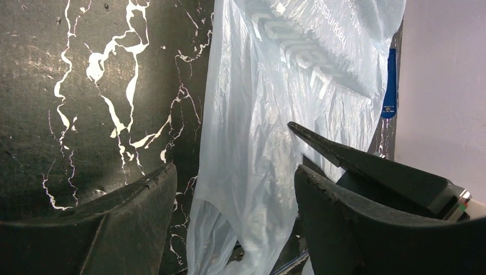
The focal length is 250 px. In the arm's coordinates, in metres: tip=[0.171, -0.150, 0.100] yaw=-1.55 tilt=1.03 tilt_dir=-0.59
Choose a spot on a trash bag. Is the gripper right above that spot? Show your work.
Trash bag: pixel (299, 54)
Going straight down, the gripper lands at: (162, 152)
Offset right in the picture ≈ 0.136 m
Offset up in the picture ≈ 0.097 m
Picture right, in the arm's axes = (cos(yaw), sin(yaw)) = (cos(-1.55), sin(-1.55)) = (0.021, -1.000)
Picture up, in the arm's axes = (-sin(yaw), cos(yaw)) = (1.000, 0.021)
Move = offset right × picture right + offset up × picture up = 0.136 × (0.021, -1.000) + 0.097 × (1.000, 0.021) = (0.100, -0.134) m
Target = tip + move = (0.171, -0.150) + (0.100, -0.134) = (0.271, -0.284) m
Length of the move = √(0.100² + (-0.134)²) = 0.167 m
Lined up (within 0.02 m)? 0.167 ≥ 0.02, so no
